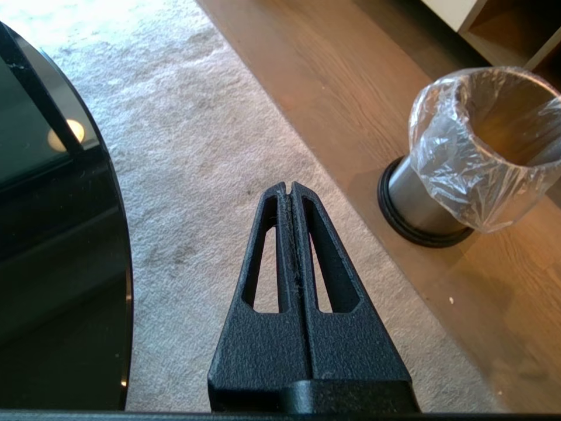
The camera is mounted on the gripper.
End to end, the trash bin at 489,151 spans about 35.8 cm.
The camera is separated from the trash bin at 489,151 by 54.7 cm.
